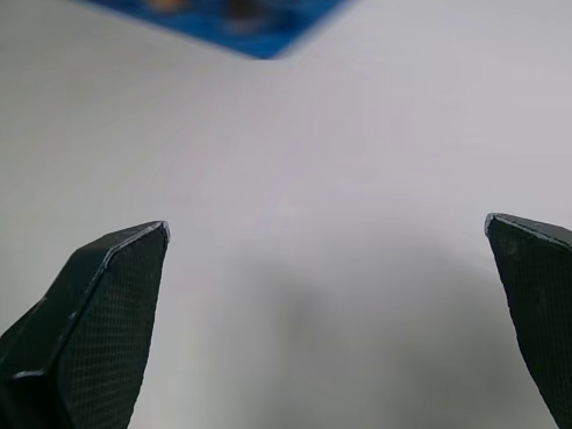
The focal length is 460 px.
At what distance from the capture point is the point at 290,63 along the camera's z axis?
295 mm

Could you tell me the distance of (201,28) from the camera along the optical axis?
0.315m

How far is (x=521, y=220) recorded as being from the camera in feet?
0.302

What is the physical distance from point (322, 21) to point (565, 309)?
0.307 meters

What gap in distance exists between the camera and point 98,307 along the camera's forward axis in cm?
6.7

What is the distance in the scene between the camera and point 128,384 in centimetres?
7.8

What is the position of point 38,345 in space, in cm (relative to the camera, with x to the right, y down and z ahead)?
(-3.2, 1.7, 5.8)

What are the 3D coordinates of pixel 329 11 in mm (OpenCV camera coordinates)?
(33, -155, 348)

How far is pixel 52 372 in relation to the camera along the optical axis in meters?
0.056

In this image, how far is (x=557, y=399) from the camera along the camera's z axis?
7.5 cm

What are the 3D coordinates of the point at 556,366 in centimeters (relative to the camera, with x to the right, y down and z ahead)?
(4.4, 2.5, 7.6)

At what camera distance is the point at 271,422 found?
133 mm

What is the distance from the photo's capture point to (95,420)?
0.066m
